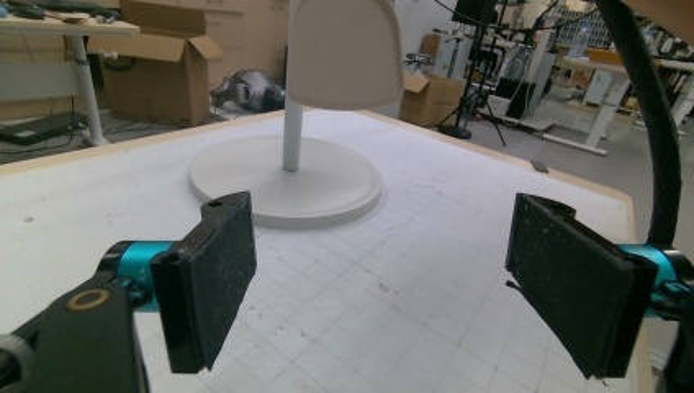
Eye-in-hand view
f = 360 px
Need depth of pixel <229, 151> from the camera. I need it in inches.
16.8 inches
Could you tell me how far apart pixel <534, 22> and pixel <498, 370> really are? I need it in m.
4.590 meters
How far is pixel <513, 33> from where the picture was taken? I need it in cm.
387.8 centimeters
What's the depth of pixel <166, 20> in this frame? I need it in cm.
222.4 centimeters
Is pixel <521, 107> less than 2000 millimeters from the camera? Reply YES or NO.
NO
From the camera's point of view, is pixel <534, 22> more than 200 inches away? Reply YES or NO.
NO
